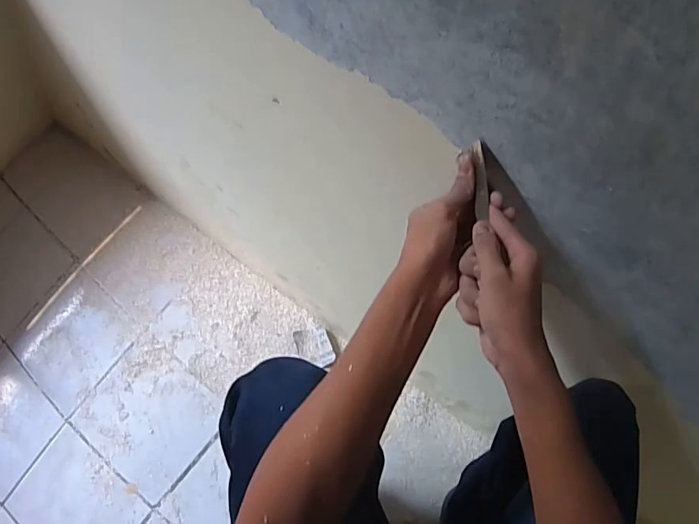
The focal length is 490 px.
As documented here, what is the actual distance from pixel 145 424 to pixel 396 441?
1.885 feet

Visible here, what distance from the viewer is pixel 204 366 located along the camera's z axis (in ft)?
3.515

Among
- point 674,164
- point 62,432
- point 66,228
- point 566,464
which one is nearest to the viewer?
point 674,164

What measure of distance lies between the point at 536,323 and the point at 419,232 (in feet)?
0.447

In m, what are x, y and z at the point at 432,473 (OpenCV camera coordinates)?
(0.181, 0.465, 0.989)

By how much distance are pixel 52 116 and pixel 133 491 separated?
1.154 m

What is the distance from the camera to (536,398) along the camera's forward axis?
0.372 m

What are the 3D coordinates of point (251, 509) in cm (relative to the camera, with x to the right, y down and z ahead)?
(-7.8, 19.3, 34.2)

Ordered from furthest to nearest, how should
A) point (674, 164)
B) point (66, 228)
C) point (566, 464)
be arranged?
point (66, 228) > point (566, 464) > point (674, 164)

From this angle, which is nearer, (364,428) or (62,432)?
(364,428)

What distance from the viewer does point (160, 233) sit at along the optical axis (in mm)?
1208

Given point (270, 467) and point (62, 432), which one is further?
point (62, 432)

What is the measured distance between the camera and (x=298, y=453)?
0.359 metres

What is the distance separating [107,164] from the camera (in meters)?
1.285

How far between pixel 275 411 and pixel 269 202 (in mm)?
486

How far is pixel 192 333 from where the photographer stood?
1.103 metres

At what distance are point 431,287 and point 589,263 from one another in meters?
0.187

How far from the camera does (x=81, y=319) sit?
108.6cm

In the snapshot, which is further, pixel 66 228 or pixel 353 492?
pixel 66 228

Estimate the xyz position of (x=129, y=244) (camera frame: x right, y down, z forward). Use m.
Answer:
(-0.582, -0.051, 1.197)

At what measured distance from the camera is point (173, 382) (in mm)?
1046

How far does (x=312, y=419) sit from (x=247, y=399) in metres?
0.099

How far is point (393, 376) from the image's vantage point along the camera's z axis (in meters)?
0.406
